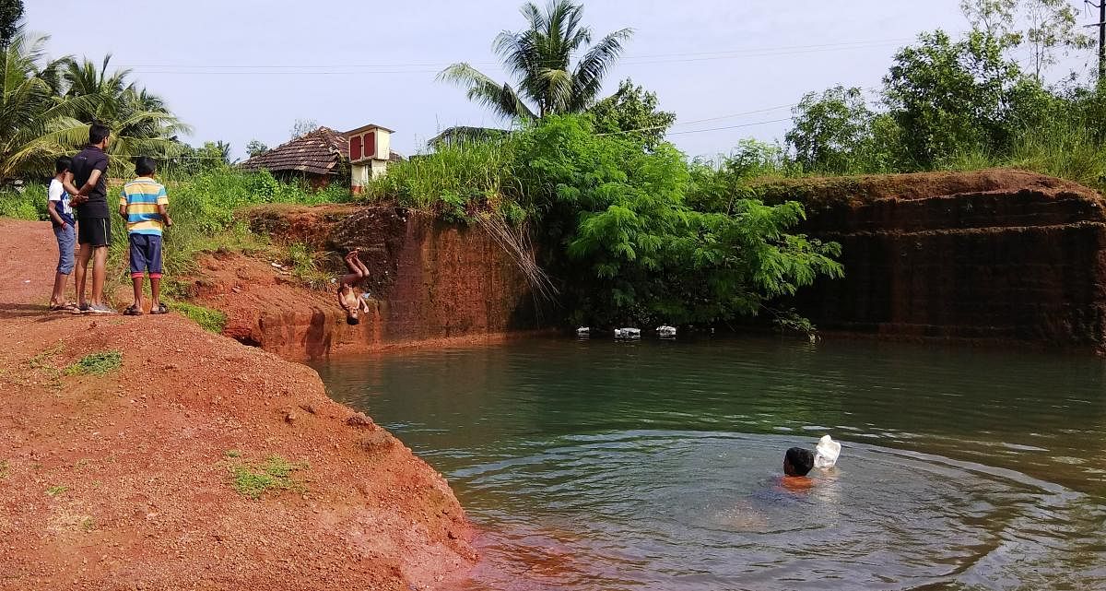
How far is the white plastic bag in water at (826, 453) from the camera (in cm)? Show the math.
Edge pixels: (827, 434), (827, 468)
Real span ≈ 27.1 cm
Span in pixels = 468 - 434 = 34 px
Focal length ≈ 860 px
Depth = focal length · real span / span in pixels = 860 · 27.1 / 34 = 685.5 cm
